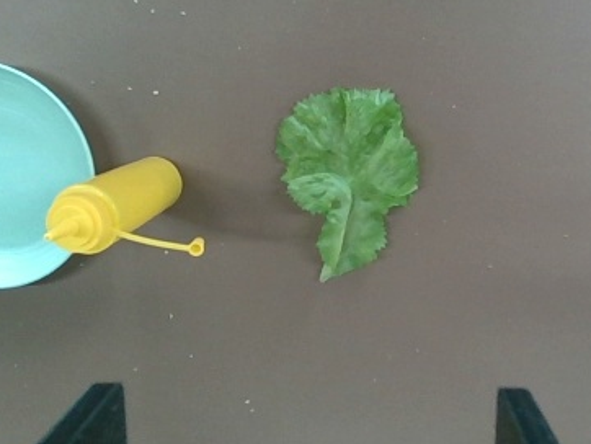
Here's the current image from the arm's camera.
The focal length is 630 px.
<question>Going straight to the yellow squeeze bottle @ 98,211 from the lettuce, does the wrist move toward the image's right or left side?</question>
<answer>left</answer>
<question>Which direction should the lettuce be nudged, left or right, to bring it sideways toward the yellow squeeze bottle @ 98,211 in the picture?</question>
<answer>left</answer>
